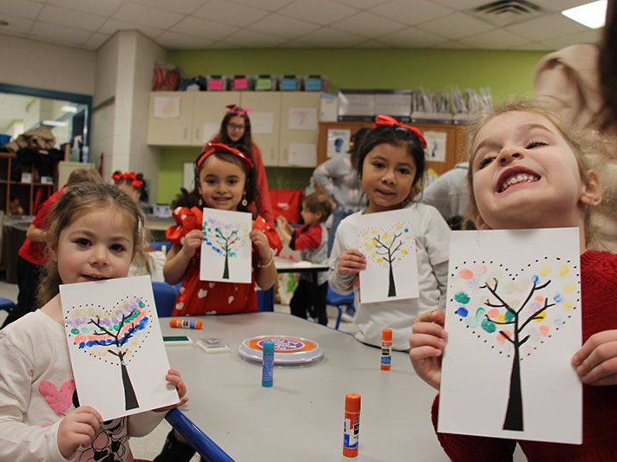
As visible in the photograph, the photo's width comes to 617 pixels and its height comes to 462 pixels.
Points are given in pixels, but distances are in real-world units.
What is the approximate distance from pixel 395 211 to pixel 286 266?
1.92 metres

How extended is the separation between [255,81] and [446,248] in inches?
207

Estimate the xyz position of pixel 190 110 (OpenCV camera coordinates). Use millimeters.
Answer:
(-1507, -1544, 6328)

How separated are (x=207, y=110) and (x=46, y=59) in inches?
94.4

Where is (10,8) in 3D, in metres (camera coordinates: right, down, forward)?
(-3.31, -2.48, 5.56)

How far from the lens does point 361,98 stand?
18.2 feet

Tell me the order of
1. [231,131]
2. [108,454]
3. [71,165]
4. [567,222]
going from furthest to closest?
[71,165], [231,131], [108,454], [567,222]

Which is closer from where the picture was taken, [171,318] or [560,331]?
[560,331]

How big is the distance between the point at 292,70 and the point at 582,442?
6.36 metres

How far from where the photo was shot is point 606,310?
1.99 feet

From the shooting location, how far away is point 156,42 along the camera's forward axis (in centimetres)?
647

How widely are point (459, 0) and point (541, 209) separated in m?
4.62

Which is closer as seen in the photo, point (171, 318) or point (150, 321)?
point (150, 321)

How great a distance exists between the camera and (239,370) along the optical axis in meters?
1.13

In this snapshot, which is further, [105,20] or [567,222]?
[105,20]

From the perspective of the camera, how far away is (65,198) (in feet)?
3.33

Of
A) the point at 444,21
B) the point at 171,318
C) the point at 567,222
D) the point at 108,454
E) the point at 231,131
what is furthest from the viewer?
the point at 444,21

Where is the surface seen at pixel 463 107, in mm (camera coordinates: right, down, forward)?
(1723, -1366, 5386)

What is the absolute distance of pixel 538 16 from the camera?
15.7ft

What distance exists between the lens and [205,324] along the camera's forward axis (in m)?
1.57

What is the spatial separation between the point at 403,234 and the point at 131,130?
18.0 ft

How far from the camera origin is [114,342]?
876mm

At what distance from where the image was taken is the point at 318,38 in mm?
5991
